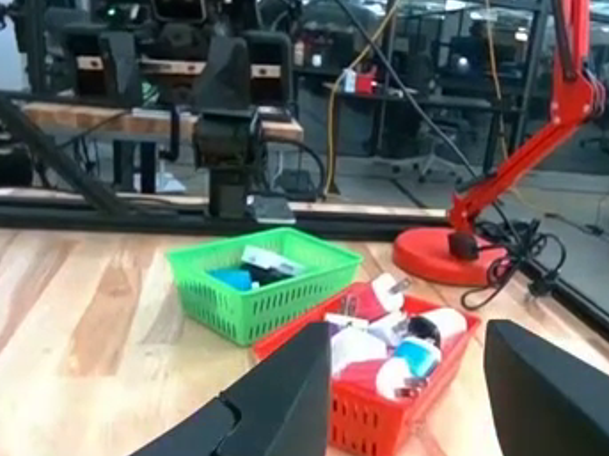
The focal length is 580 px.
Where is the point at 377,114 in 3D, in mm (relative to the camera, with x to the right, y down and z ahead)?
(624, -947, 4868)

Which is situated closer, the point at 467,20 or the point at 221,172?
the point at 221,172

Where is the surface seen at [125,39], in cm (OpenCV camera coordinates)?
(-14.1, -15.0, 48.8)

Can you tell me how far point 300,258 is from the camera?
615mm

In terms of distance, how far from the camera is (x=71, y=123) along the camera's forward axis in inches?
67.38

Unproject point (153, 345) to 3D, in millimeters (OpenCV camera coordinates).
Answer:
(-121, 96, 483)

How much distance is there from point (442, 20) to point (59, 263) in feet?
14.073

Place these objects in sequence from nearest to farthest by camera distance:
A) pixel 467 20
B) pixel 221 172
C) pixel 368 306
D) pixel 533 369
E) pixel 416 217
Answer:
pixel 533 369
pixel 368 306
pixel 221 172
pixel 416 217
pixel 467 20

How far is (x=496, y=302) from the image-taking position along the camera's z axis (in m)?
0.615

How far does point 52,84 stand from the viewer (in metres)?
1.925

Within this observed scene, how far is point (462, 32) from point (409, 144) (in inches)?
39.24

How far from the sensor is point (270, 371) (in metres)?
0.083

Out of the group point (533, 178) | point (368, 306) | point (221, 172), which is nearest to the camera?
point (368, 306)

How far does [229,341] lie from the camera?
0.497 meters

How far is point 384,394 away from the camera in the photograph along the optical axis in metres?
0.333

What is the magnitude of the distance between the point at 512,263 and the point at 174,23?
16.27 inches

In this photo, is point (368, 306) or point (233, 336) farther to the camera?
point (233, 336)

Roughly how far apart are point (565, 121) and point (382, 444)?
1.157ft

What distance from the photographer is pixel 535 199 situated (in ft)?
15.421

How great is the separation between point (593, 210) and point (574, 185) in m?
0.574

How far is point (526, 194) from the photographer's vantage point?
481.3 cm

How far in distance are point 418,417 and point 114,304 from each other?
30.7 centimetres

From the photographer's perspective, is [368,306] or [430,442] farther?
[368,306]
